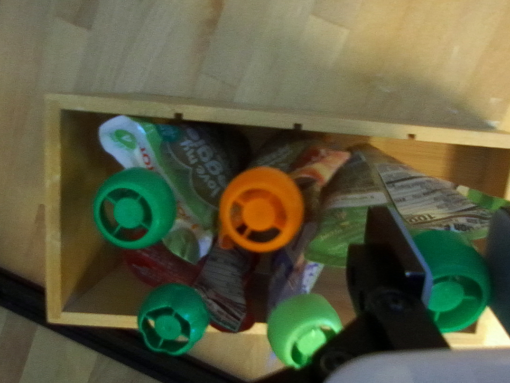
So which is further, the green cap near x=136, y=198 or the wooden box near x=95, y=293? Use a full sentence. Between the green cap near x=136, y=198 and the wooden box near x=95, y=293, the one lying at greater depth is the wooden box.
Can you measure the wooden box near x=95, y=293 to the green cap near x=136, y=198? Use a full sentence. The wooden box near x=95, y=293 and the green cap near x=136, y=198 sit about 13.0 centimeters from each other.
For my lab report, what is the width of the green cap near x=136, y=198? Tell me briefly. The green cap near x=136, y=198 is approximately 3.3 centimeters in width.
